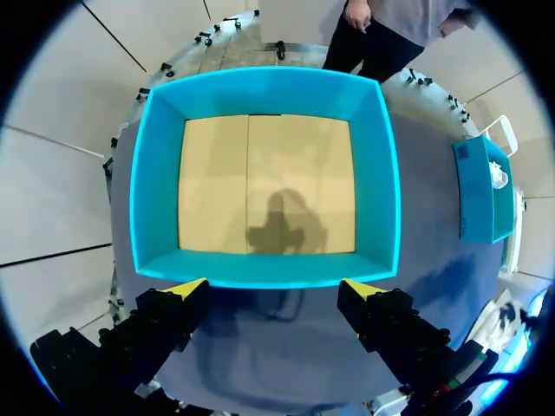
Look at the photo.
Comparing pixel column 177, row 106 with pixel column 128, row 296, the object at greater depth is pixel column 128, row 296.
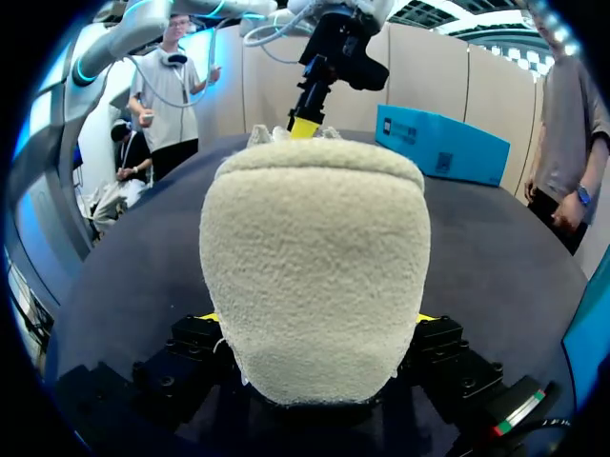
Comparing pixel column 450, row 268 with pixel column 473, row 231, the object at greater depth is pixel column 473, row 231.
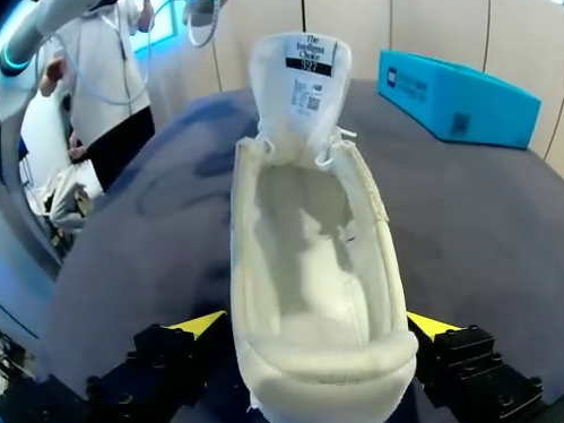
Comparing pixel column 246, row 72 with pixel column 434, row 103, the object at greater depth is pixel column 246, row 72.
